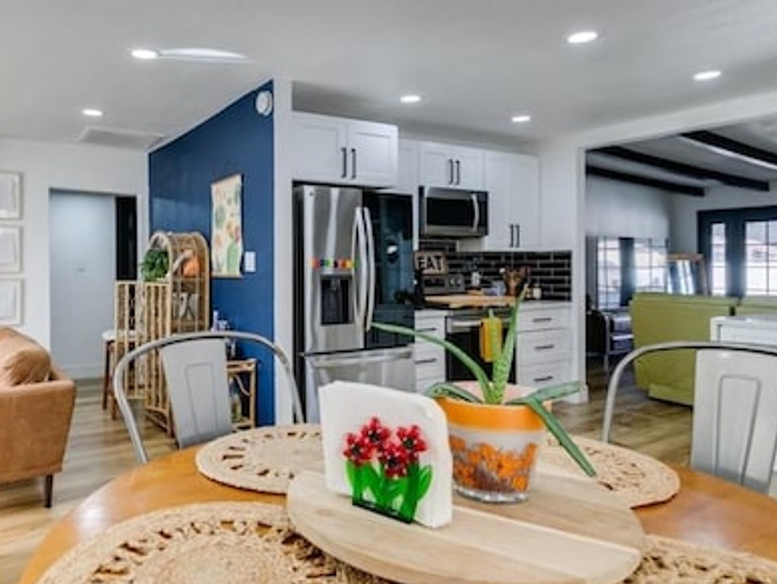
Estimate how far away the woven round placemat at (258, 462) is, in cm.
140.9
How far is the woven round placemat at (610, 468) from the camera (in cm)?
130.8
